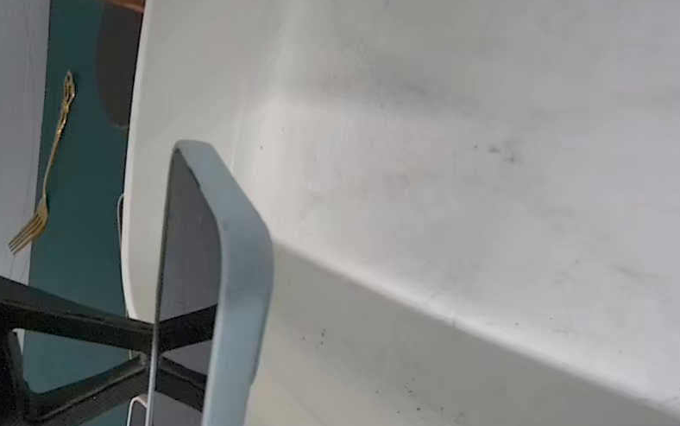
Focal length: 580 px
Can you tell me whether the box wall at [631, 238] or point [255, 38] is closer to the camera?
the box wall at [631, 238]
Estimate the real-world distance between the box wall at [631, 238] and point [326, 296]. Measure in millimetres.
~145 mm
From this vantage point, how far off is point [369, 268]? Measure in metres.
~0.310 m
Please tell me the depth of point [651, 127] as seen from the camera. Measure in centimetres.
~24.1 cm
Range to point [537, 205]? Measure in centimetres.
~26.2 cm
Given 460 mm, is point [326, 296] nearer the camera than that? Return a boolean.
true
